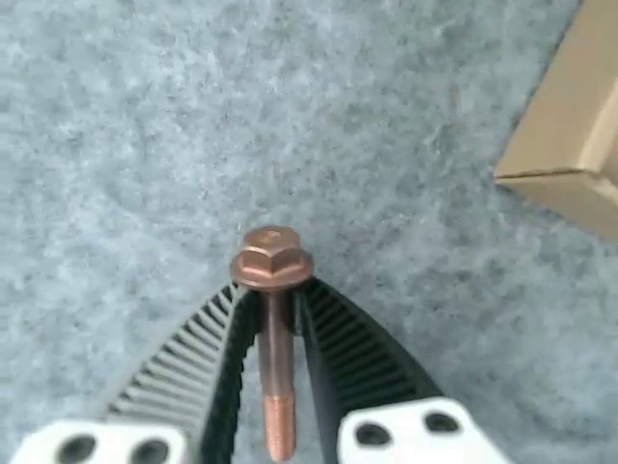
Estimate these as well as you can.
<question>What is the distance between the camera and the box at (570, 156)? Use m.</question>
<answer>0.098 meters</answer>
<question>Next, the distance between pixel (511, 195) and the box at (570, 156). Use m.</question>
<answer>0.036 meters</answer>
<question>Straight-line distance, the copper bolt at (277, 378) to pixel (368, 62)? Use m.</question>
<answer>0.095 meters</answer>
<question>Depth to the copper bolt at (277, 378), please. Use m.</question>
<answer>0.123 meters</answer>
